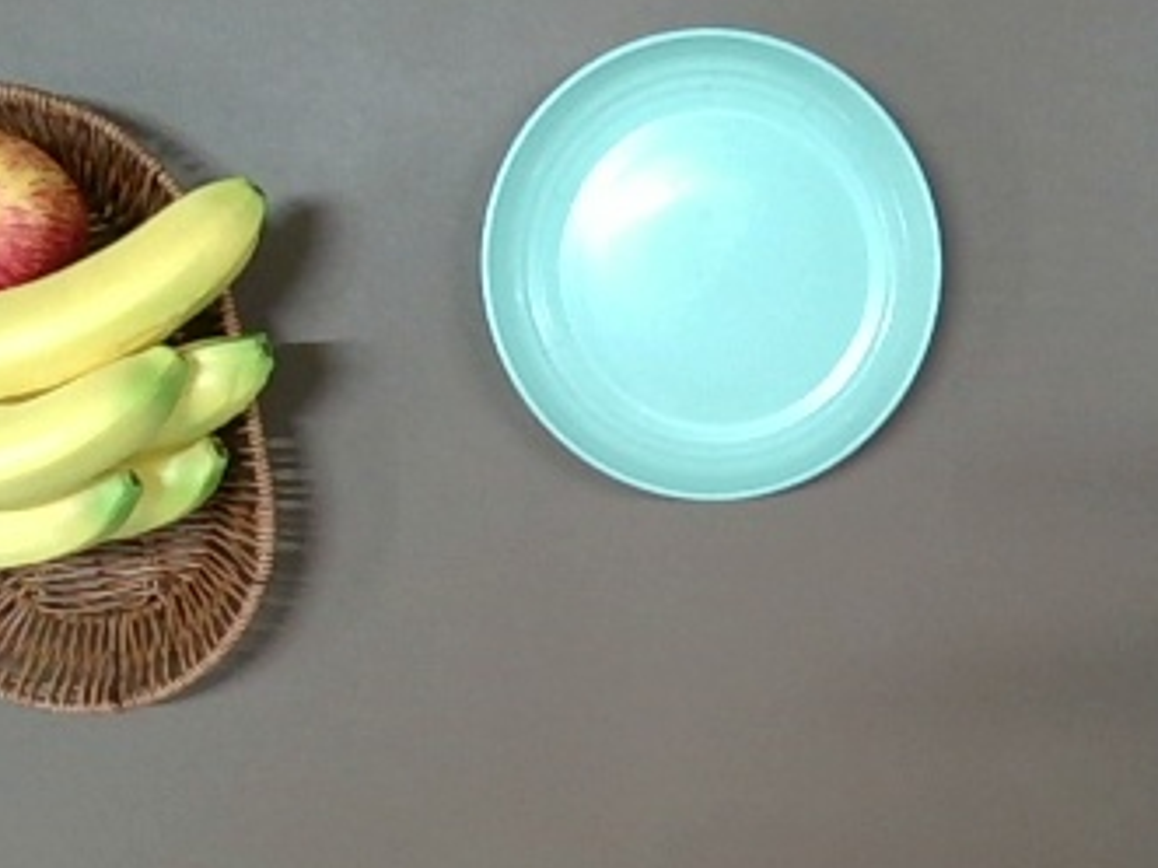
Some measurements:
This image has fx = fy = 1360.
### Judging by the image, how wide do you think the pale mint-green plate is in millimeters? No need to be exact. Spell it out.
one hundred ninety-nine millimetres

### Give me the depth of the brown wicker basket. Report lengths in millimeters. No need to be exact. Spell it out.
six hundred forty-four millimetres

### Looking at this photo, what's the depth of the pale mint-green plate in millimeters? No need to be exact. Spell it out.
six hundred five millimetres

